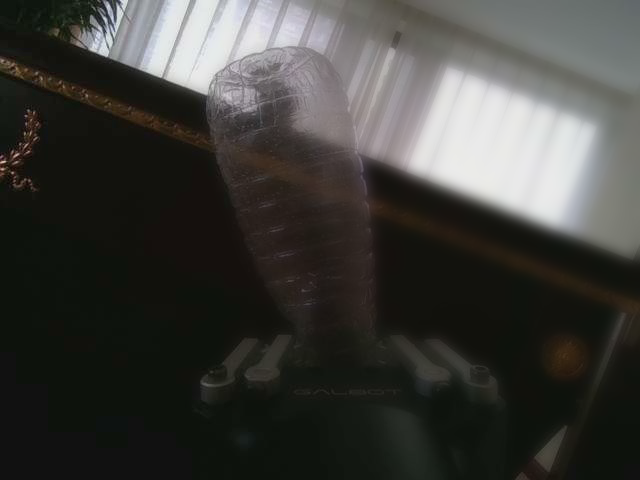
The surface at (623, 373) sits 161 cm from the camera.
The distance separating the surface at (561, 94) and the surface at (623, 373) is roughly 192 cm.
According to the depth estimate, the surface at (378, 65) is 261 cm from the camera.
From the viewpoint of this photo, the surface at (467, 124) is 264 cm away.
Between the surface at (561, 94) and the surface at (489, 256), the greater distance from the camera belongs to the surface at (561, 94).
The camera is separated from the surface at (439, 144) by 263 cm.
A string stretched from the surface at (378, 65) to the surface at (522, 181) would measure 126 cm.
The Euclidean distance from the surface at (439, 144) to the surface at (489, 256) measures 248 cm.
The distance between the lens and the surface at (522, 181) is 265 cm.
